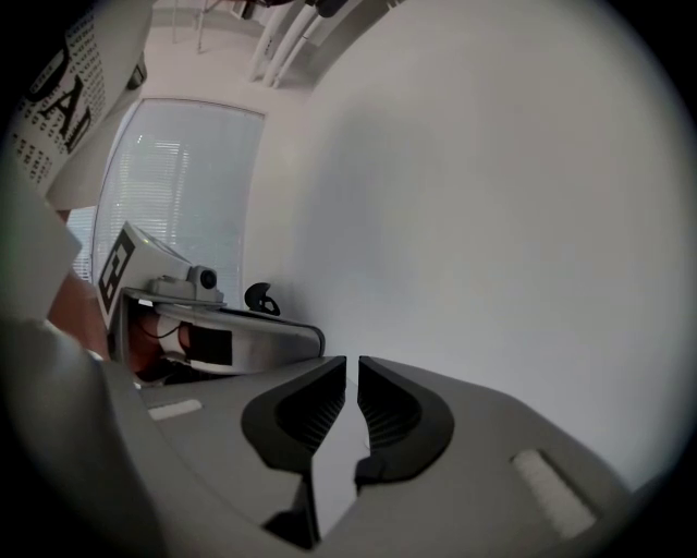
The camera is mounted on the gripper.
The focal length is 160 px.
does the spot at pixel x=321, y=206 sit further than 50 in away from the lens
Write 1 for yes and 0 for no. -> 0
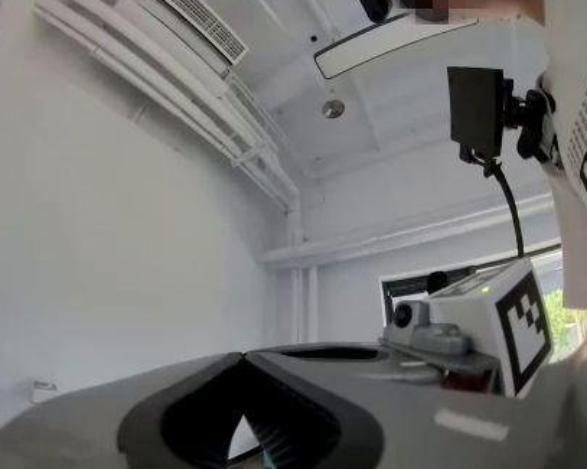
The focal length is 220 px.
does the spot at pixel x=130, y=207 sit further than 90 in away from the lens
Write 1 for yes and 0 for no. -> 0
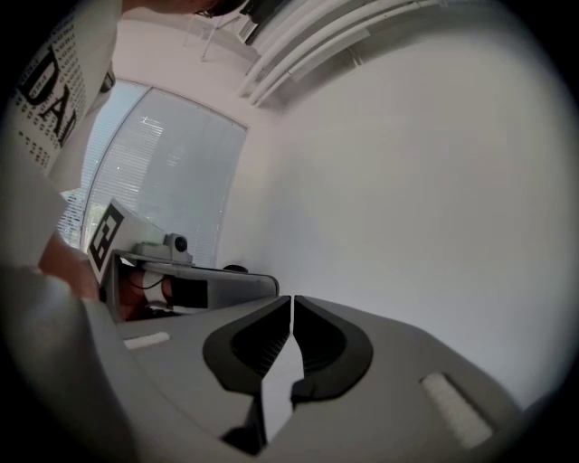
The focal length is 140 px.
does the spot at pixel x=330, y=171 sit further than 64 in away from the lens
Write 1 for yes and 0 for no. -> 0
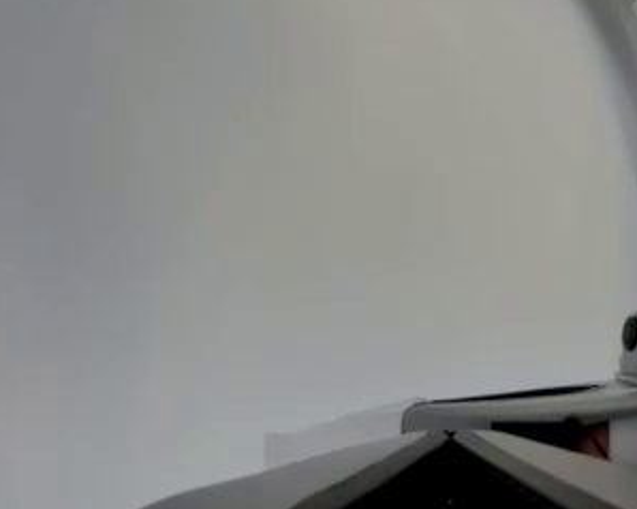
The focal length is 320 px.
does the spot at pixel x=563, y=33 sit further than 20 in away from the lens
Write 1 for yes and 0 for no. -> 1
